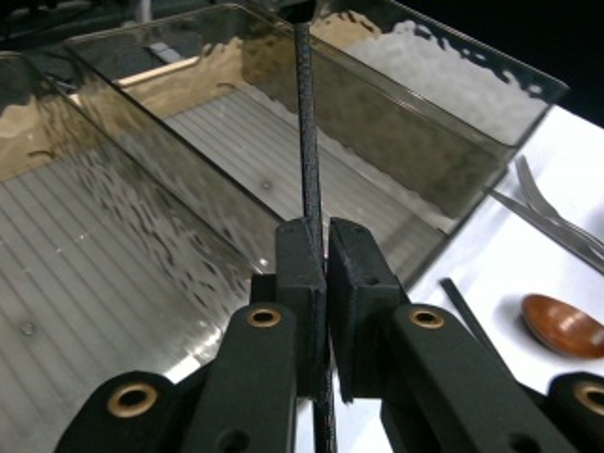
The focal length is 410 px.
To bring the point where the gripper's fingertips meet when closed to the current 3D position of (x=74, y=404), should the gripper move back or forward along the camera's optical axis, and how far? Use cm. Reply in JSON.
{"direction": "forward", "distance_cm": 7.7}

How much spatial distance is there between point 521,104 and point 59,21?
1815 millimetres

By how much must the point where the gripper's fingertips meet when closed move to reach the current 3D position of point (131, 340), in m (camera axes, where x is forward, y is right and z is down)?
(0.102, -0.096, 0.054)

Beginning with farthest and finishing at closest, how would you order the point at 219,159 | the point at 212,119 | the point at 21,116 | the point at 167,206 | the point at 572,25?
1. the point at 572,25
2. the point at 212,119
3. the point at 219,159
4. the point at 21,116
5. the point at 167,206

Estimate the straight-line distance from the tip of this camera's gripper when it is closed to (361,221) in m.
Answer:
0.203

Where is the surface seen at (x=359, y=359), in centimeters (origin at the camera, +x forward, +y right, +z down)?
(8.0, 1.1, 2.6)

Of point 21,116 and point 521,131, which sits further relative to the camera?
point 521,131

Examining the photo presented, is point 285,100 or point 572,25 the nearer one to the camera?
point 285,100

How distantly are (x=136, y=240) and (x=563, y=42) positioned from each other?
753 millimetres

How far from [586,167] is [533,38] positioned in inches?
15.70

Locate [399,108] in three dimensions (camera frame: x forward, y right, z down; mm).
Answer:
(303, 71, -86)

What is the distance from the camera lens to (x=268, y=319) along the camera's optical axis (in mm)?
72

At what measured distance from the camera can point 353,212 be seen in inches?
12.50

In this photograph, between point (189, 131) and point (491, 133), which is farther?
point (491, 133)

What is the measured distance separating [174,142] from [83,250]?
9.0cm

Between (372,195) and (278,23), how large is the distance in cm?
16.5

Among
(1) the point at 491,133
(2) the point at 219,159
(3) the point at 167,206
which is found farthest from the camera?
(1) the point at 491,133

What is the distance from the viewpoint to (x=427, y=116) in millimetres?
292

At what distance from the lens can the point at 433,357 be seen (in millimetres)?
62

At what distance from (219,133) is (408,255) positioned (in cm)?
18.6

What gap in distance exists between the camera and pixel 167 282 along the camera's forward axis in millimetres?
241

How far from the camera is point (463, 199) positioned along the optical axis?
1.009 ft

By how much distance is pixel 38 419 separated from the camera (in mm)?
184

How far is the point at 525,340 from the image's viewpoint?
0.276 meters

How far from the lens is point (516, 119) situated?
16.07 inches

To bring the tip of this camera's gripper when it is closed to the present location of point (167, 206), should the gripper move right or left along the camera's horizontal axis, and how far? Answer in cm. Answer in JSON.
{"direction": "left", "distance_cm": 7.1}

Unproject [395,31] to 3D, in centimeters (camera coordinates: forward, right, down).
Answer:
(44.6, 10.0, -21.1)
